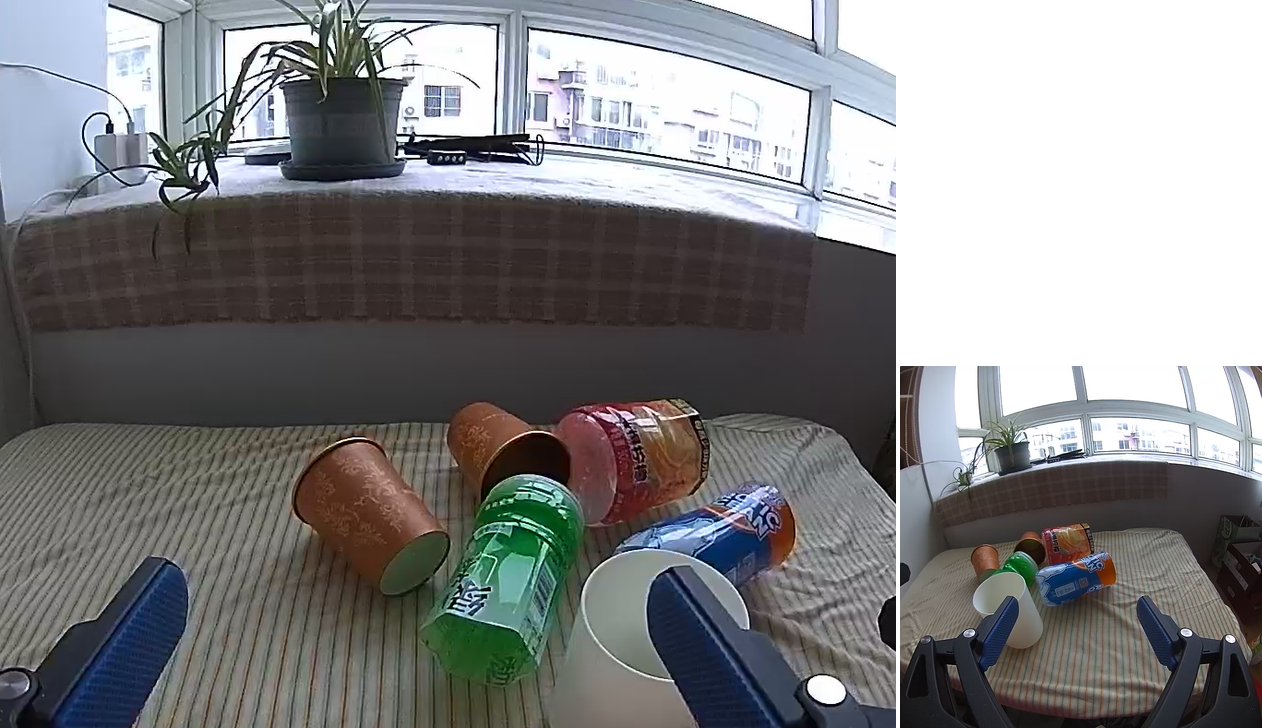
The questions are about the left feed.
nearer of the potted plant seen at (342, 111) and the blue-orange cup seen at (720, 531) = blue-orange cup
front-most of the red cup seen at (642, 452), the white cup seen at (623, 678) = white cup
pixel (779, 461) vs the green cup seen at (503, 581) closest = green cup seen at (503, 581)
nearer item, the striped cloth seen at (244, 702) vs pixel (658, 152) = striped cloth seen at (244, 702)
dist the white cup seen at (623, 678) to the potted plant seen at (342, 111) (millimetres) = 580
estimated depth of pixel (789, 465) (millimetres) = 438
pixel (53, 122) distance from lens (millimetres) = 546
